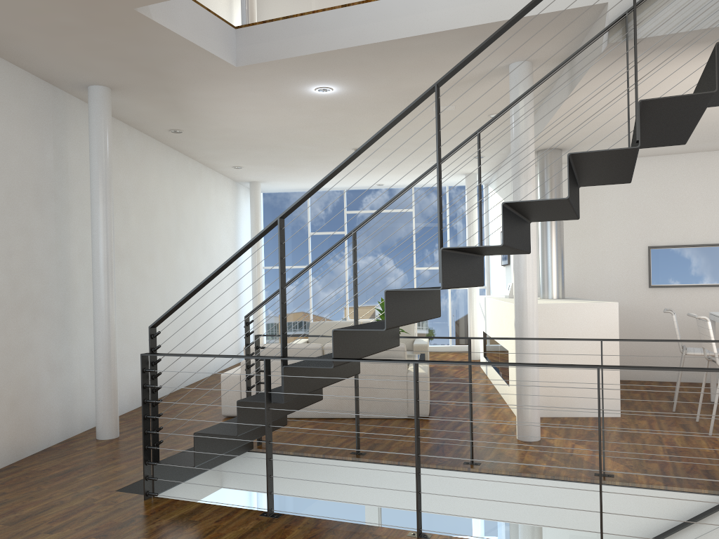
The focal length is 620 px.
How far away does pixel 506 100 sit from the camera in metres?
4.79

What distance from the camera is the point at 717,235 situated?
588cm

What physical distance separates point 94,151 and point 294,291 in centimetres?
526

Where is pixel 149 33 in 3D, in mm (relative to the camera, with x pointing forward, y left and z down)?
(3368, 1134, -1366)

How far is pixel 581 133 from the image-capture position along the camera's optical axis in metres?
5.05

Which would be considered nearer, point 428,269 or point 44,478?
point 44,478

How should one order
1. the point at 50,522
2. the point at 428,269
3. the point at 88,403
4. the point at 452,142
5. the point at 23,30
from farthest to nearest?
the point at 428,269 → the point at 452,142 → the point at 88,403 → the point at 23,30 → the point at 50,522

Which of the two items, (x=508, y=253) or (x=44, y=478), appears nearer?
(x=508, y=253)

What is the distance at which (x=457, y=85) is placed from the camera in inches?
172

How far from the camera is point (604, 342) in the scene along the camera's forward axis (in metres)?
4.58

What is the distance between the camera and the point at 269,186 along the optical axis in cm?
871

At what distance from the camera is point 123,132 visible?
517 cm

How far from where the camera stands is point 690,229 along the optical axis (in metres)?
5.96

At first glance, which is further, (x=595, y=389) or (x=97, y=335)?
(x=595, y=389)

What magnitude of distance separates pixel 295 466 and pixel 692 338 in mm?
4226

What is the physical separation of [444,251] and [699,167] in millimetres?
4550

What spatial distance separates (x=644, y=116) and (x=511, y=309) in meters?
2.48

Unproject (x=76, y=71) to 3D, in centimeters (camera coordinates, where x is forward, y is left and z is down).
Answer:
(393, 178, -136)

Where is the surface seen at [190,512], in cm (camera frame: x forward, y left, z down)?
(283, 77, 103)

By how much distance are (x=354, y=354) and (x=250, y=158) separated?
4.39 meters

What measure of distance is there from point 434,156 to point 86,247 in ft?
12.6

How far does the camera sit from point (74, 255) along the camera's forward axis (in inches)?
173

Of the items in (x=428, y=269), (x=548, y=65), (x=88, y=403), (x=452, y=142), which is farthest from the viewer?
(x=428, y=269)
